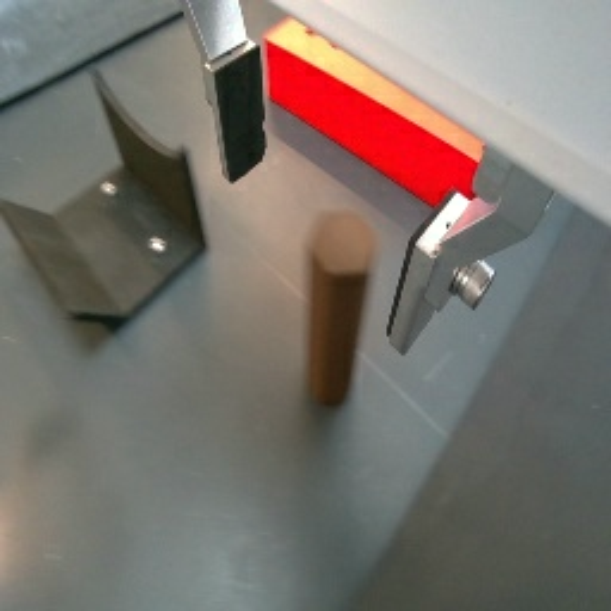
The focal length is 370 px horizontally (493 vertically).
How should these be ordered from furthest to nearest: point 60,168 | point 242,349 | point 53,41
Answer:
point 53,41 > point 60,168 > point 242,349

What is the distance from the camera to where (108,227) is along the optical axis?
0.31 metres

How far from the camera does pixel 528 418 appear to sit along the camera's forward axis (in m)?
0.20

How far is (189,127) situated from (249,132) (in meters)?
0.26

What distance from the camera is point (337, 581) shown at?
0.20 metres

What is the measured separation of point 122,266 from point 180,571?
176 millimetres

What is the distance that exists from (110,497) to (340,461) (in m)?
0.14

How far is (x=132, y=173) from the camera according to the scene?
0.34 metres

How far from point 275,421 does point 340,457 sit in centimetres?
4.4

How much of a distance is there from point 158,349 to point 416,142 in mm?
238

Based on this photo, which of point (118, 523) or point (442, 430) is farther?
point (442, 430)

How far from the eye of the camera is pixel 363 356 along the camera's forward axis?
260 millimetres

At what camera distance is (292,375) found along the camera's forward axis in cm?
25.4

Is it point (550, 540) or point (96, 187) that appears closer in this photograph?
point (550, 540)

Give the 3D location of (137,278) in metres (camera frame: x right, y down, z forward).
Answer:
(-0.124, -0.016, 0.285)

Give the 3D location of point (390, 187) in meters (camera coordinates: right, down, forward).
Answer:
(0.084, -0.081, 0.340)

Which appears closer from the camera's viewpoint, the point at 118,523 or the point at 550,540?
the point at 550,540

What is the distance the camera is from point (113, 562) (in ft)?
0.67

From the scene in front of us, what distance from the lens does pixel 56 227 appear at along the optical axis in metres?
0.30

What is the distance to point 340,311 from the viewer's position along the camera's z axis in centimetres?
17.9

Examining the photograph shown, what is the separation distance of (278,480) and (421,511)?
82mm

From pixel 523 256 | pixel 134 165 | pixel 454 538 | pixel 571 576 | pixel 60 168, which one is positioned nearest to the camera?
pixel 571 576

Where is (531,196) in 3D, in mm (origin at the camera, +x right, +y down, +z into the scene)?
(53, -19, 85)
